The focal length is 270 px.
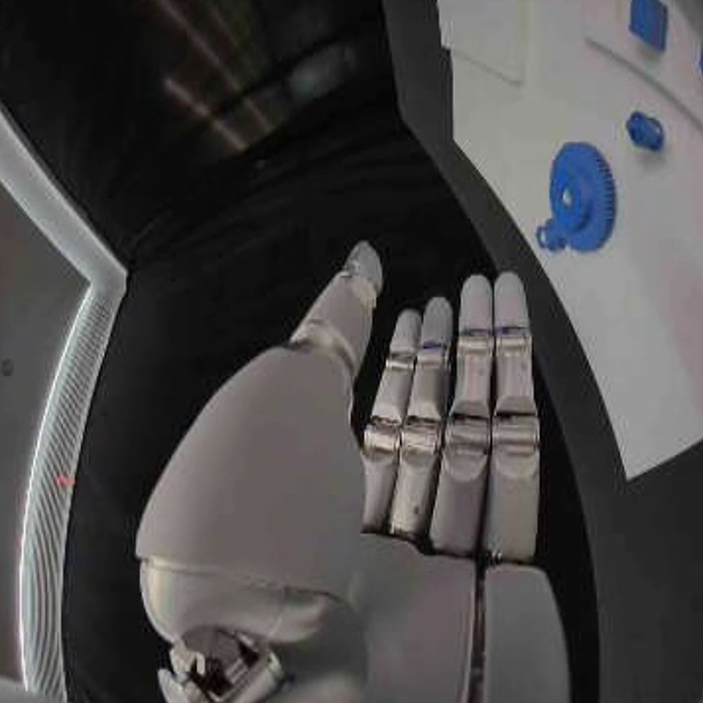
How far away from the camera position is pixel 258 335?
0.935 m

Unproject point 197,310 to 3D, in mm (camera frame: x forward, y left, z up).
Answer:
(1094, 704, 163)

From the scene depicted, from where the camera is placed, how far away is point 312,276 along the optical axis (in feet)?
3.169

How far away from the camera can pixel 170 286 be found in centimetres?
124.8

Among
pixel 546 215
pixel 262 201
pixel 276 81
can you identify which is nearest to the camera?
pixel 546 215

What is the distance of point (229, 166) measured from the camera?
1.202 m

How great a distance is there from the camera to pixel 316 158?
1271 millimetres

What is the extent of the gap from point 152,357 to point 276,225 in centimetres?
80.2

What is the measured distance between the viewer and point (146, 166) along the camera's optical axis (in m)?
1.035

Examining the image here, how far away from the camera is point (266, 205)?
4.028ft

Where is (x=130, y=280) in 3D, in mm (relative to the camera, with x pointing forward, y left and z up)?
(1466, 1553, 437)

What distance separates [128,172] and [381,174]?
1.335m

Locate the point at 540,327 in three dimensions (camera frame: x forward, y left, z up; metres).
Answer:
(0.250, -0.206, 0.024)

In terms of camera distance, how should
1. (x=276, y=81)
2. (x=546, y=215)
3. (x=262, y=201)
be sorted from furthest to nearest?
1. (x=262, y=201)
2. (x=276, y=81)
3. (x=546, y=215)

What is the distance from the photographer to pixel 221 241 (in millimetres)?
1237

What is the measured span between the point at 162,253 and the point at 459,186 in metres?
1.779

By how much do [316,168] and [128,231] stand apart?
4.080 ft

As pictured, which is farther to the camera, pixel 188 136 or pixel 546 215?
pixel 188 136

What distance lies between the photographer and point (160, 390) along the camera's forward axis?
988 mm

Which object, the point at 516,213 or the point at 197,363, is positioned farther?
the point at 197,363

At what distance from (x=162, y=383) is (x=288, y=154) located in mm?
1099

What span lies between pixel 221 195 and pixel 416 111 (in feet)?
4.149

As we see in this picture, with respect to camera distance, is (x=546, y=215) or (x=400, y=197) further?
(x=400, y=197)
